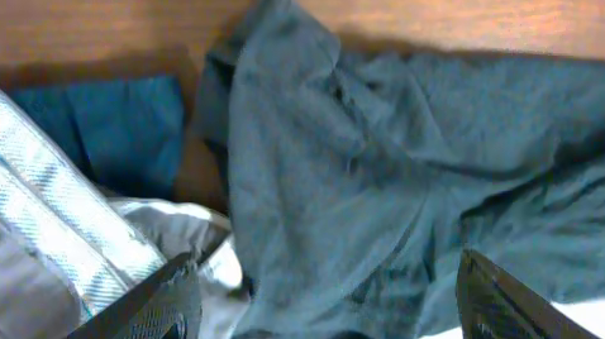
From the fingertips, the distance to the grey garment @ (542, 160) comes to 29 cm.
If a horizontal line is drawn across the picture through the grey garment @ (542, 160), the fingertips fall below it.
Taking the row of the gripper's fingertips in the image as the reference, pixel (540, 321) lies below it.
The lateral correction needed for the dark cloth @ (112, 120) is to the left.
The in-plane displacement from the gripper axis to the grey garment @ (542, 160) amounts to 17 cm to the right and 10 cm down.
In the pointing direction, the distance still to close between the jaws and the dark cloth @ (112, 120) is 14 cm.
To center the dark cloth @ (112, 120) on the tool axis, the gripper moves 13 cm to the left and 3 cm down.
